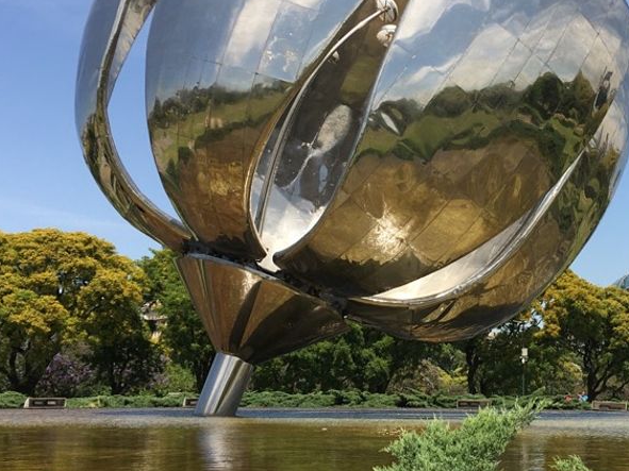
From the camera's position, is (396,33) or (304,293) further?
(304,293)

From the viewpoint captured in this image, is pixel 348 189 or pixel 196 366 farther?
pixel 196 366

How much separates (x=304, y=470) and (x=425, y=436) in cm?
308

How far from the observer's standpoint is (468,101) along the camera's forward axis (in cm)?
921

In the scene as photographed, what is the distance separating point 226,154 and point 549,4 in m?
3.54

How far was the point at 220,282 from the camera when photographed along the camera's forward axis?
11922 mm

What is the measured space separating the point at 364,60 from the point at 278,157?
158 cm

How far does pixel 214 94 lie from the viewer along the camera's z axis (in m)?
10.0

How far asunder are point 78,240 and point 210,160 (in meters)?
31.7

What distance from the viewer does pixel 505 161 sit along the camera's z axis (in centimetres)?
958

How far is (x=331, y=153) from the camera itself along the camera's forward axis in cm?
1217

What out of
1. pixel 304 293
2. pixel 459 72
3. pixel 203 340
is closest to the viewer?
pixel 459 72

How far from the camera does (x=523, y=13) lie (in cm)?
935

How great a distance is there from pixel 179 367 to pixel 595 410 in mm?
18051

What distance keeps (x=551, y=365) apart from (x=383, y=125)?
31.8 metres

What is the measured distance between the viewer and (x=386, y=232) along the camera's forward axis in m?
10.1

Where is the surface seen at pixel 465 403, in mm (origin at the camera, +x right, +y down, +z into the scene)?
(4778, 5316, 31500)

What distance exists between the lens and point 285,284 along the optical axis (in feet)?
38.0

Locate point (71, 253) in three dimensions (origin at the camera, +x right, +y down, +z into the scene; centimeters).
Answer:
(-937, 68, 4067)

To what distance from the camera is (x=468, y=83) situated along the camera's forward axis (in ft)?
30.1

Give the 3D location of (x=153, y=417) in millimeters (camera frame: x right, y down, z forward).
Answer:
(-2726, 3123, 17796)

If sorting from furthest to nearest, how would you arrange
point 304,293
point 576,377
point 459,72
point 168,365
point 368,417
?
point 576,377, point 168,365, point 368,417, point 304,293, point 459,72

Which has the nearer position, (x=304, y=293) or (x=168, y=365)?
(x=304, y=293)
